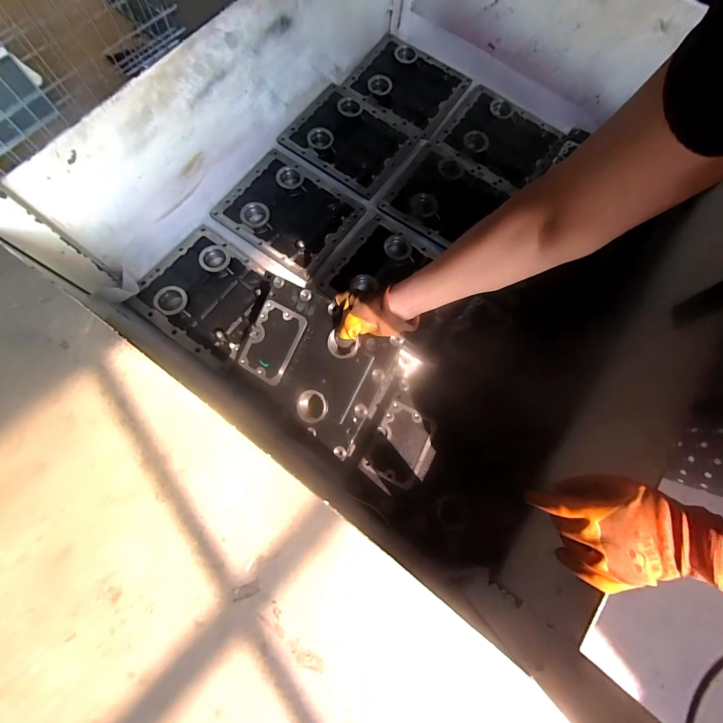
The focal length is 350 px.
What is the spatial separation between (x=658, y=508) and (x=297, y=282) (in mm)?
622

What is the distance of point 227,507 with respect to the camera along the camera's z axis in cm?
99.1

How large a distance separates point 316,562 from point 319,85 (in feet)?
3.98

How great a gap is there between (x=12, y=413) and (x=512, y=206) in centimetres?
142.1

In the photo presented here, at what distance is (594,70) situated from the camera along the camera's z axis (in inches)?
28.25

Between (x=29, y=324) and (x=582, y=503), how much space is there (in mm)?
1511

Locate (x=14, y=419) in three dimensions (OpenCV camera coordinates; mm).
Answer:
(-1039, 173, 1036)

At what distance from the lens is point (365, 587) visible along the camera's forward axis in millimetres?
1056

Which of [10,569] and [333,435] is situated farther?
[10,569]

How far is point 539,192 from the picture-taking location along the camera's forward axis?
31.8cm

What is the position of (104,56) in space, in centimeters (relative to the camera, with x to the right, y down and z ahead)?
(-70.1, -83.2, 94.3)

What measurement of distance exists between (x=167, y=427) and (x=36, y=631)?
0.59 metres

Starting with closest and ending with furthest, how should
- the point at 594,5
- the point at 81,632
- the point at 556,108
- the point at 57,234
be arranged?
1. the point at 57,234
2. the point at 594,5
3. the point at 556,108
4. the point at 81,632

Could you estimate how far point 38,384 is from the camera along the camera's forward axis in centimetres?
106.2

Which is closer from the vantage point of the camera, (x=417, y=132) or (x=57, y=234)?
(x=57, y=234)

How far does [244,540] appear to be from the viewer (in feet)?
3.14

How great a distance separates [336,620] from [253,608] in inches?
9.05

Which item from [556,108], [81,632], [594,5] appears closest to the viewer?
[594,5]

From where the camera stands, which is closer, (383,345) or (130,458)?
(383,345)

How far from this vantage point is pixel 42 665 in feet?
2.91

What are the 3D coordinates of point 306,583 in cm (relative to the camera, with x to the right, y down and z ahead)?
(-15.4, 61.6, 95.9)

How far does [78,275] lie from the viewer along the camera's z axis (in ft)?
1.84

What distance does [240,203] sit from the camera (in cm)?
70.3
